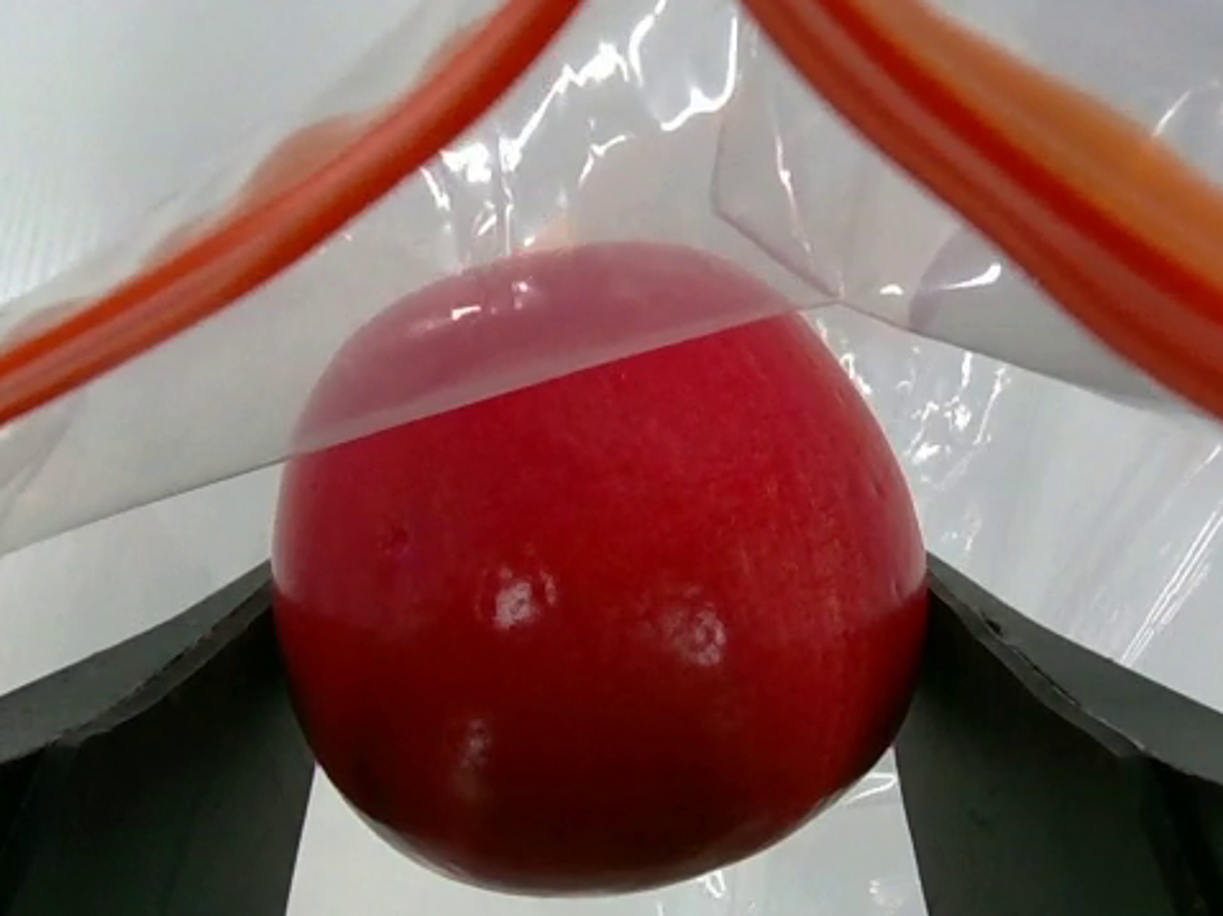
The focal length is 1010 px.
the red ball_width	7.1 centimeters.
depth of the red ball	9.5 centimeters.
